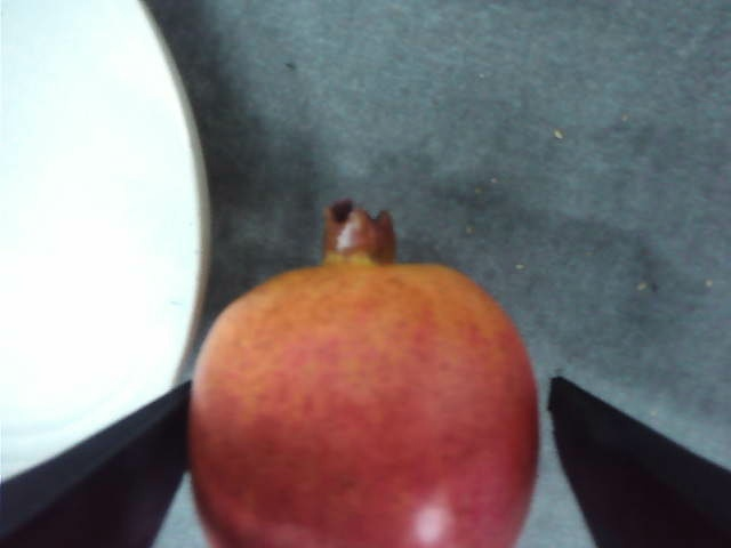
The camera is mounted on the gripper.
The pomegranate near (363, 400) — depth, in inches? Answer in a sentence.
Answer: Seen from the camera, the pomegranate near (363, 400) lies at a depth of 3 in.
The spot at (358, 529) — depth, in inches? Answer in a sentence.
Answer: Seen from the camera, the spot at (358, 529) lies at a depth of 3 in.
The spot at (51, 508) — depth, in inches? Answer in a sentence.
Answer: Seen from the camera, the spot at (51, 508) lies at a depth of 3 in.
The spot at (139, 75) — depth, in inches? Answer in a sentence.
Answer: Seen from the camera, the spot at (139, 75) lies at a depth of 6 in.
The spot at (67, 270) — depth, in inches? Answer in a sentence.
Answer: Seen from the camera, the spot at (67, 270) lies at a depth of 6 in.
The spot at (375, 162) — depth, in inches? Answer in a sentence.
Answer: Seen from the camera, the spot at (375, 162) lies at a depth of 6 in.
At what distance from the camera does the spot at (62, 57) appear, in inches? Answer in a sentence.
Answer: Measured from the camera, the spot at (62, 57) is 6 in away.
